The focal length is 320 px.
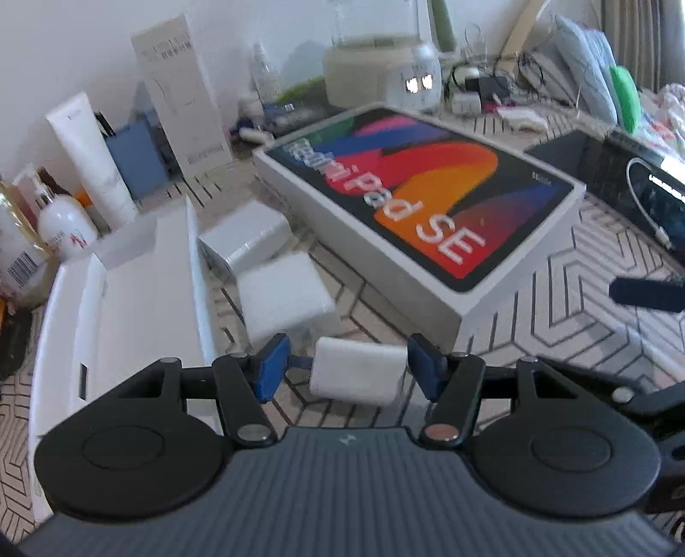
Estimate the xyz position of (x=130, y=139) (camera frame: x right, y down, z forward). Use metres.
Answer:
(-0.283, -0.164, 0.324)

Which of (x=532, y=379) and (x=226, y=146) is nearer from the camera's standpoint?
(x=532, y=379)

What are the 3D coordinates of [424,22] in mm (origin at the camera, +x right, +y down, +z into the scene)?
(106, -331, 335)

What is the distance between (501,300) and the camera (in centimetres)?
17.9

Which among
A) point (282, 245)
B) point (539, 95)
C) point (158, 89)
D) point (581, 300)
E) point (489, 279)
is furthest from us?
point (539, 95)

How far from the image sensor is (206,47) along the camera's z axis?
0.372 m

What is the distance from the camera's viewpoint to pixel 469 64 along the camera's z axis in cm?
45.7

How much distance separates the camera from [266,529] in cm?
3.6

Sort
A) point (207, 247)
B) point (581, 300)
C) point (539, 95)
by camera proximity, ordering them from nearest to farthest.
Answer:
point (581, 300)
point (207, 247)
point (539, 95)

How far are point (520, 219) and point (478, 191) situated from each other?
0.126 ft

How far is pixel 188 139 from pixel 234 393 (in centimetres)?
37.1

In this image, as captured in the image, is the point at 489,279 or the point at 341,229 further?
the point at 341,229

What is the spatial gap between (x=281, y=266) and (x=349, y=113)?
0.760 ft

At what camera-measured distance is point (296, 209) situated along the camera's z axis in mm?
274

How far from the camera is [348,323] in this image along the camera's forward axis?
0.657 ft

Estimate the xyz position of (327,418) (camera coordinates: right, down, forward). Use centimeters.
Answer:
(-1.0, 8.3, 15.9)

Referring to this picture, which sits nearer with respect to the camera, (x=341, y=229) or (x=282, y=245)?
(x=341, y=229)

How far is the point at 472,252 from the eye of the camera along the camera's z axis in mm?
171

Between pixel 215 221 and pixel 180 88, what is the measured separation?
6.97 inches

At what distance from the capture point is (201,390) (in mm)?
86

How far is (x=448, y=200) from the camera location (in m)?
0.206

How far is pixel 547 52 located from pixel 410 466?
1.182 m

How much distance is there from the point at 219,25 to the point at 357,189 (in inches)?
15.64
